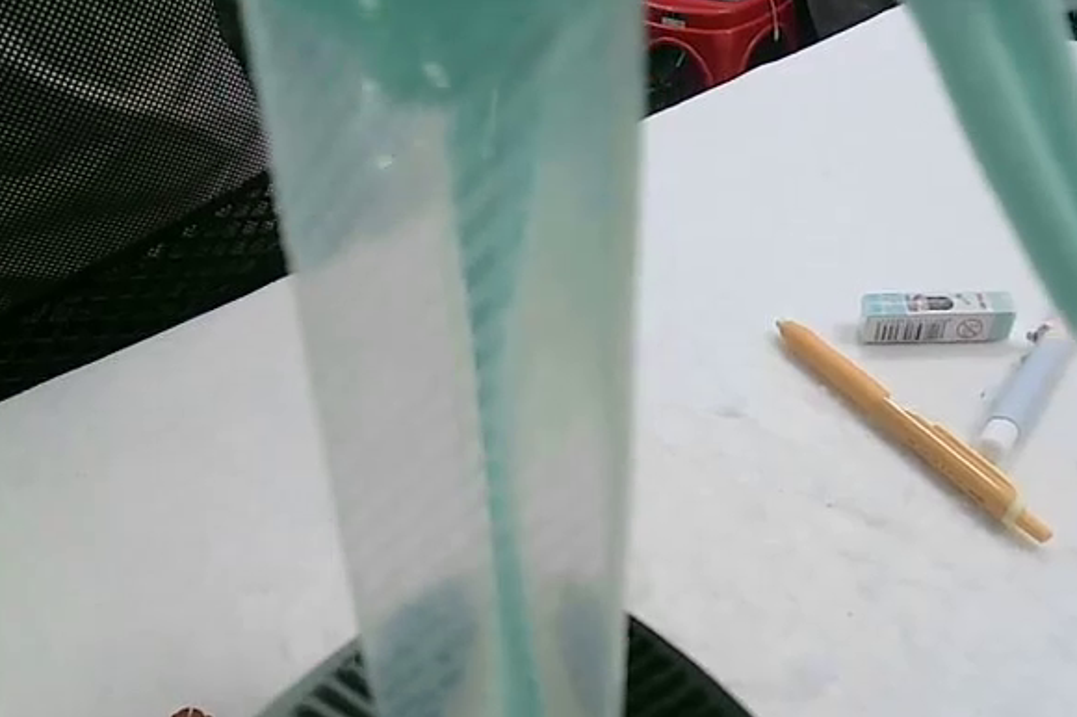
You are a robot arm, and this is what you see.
Q: Not the length, the width: how wide is the small teal-printed box in mm?
A: About 17 mm
Q: what is distance of the white-and-grey pen at x=1024, y=398 to the camera
[mm]
A: About 281 mm
